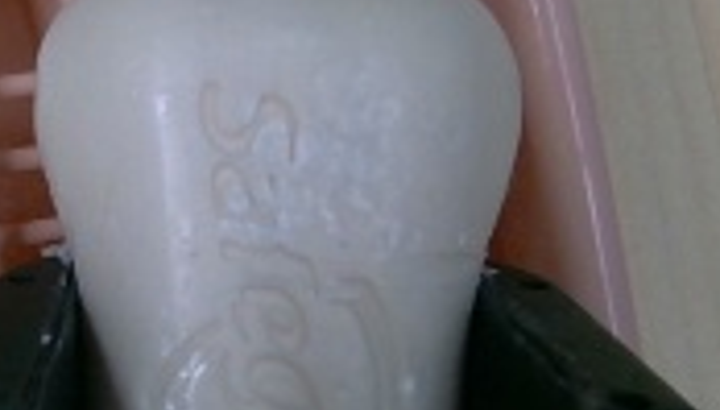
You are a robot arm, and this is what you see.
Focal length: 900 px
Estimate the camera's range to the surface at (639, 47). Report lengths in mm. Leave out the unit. 157
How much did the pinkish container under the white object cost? Can't tell from the photo.
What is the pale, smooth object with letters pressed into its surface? It is a bar of soap.
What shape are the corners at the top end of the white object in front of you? Rounded.
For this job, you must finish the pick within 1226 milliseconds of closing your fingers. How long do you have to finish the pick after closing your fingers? 1226 milliseconds.
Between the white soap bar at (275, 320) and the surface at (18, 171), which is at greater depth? surface at (18, 171)
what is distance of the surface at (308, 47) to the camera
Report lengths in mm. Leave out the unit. 75
